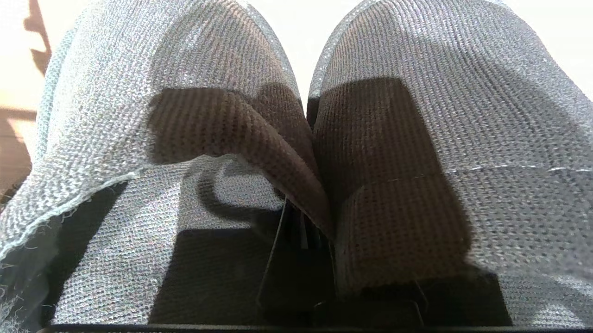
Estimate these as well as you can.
As far as I can tell, the point at <550, 38> is 0.370 m from the camera.
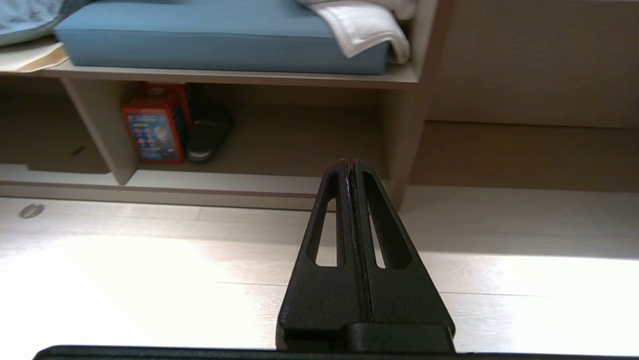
As far as I can tell, the shoe shelf @ <249, 182> is 0.965 m from the camera.
